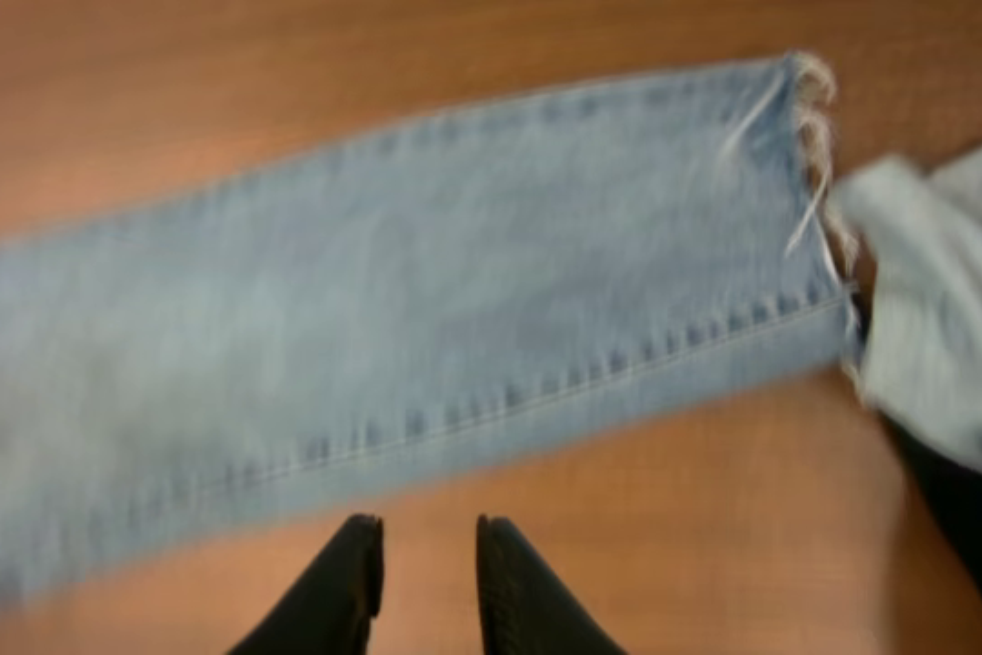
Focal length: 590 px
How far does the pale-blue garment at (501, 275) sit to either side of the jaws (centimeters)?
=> right by 3.0
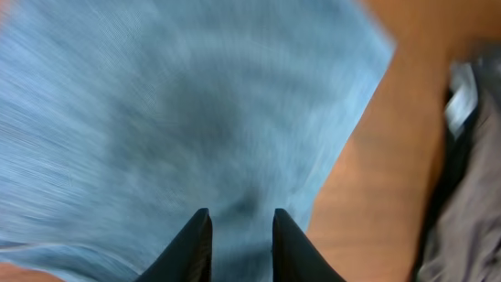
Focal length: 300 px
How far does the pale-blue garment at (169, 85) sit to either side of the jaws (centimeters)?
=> left by 5.3
